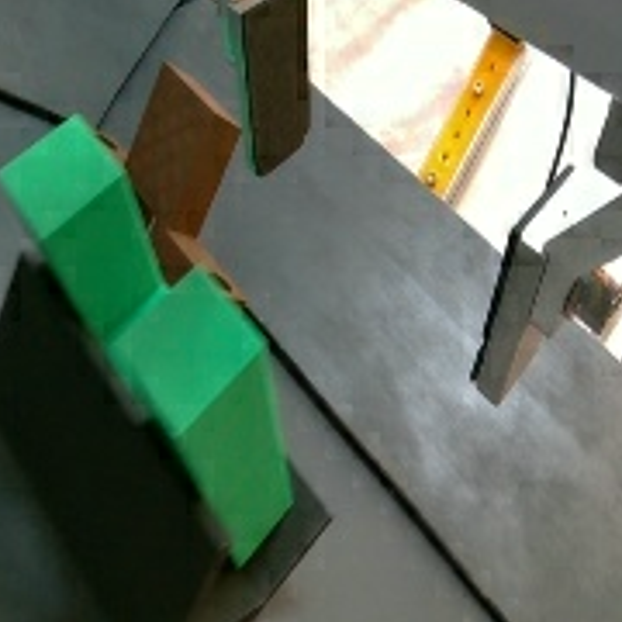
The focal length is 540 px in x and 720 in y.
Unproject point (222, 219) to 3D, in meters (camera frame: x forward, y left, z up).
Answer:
(0.488, 0.077, 0.060)

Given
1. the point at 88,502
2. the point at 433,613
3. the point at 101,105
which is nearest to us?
the point at 88,502

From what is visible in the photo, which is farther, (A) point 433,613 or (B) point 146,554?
(A) point 433,613

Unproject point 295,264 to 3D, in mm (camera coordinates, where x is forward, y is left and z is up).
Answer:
(465, 13, 29)

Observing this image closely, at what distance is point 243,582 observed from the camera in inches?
8.54

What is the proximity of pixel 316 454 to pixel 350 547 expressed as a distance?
0.216ft

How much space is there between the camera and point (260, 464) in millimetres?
187

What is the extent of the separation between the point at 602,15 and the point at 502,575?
33.6cm

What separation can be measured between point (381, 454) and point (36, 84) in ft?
1.23

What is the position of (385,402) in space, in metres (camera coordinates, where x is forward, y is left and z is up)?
(0.404, -0.056, -0.052)

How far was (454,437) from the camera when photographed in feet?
1.28

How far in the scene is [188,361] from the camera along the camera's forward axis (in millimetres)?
149

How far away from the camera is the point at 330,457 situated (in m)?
0.36

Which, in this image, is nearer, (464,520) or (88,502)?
(88,502)

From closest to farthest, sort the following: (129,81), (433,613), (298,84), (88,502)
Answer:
(298,84)
(88,502)
(433,613)
(129,81)

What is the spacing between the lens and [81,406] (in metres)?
0.19

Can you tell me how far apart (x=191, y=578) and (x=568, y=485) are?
310 mm

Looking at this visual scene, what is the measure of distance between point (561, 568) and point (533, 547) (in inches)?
0.79

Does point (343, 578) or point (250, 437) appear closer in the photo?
point (250, 437)

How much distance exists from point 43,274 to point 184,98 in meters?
0.20

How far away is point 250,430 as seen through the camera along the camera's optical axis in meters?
0.17

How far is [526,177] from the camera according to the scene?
54.7cm

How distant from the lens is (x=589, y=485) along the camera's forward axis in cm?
37.5
